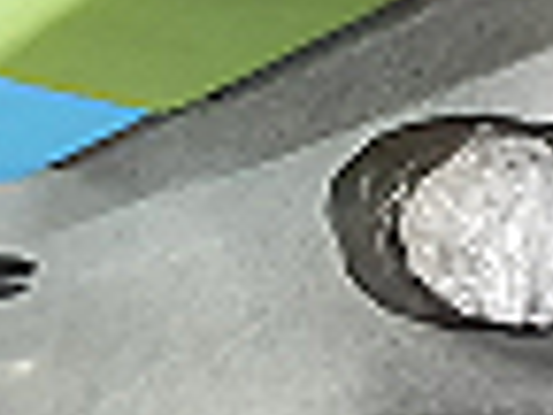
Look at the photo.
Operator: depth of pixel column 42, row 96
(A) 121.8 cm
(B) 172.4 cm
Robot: (A)
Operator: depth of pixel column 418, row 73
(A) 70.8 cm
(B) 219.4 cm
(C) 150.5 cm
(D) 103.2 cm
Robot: (D)
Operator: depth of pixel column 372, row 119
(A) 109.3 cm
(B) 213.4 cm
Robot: (A)
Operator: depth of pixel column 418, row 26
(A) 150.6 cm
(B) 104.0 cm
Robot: (B)
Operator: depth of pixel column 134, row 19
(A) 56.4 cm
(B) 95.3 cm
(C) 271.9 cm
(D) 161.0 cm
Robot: (B)
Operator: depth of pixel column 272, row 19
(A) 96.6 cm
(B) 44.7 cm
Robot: (A)
